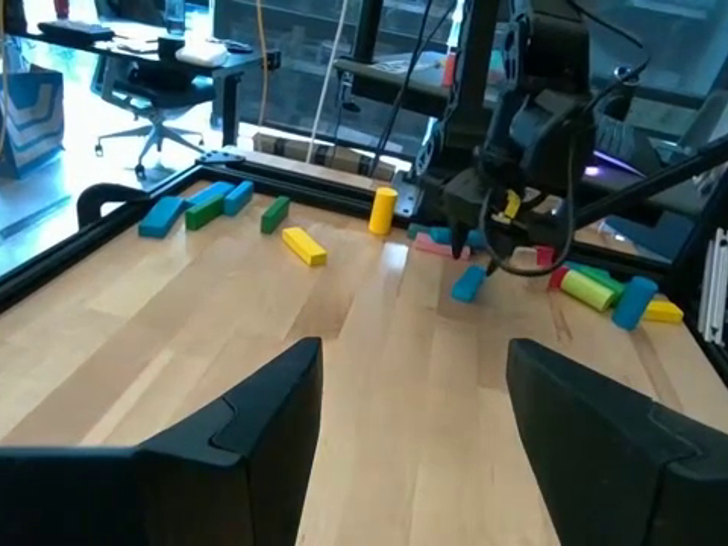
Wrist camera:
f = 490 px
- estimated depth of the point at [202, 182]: 72.6 centimetres
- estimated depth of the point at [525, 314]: 57.6 centimetres
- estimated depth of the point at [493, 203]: 49.3 centimetres
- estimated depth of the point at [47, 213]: 219.5 centimetres
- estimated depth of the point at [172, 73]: 259.4 centimetres
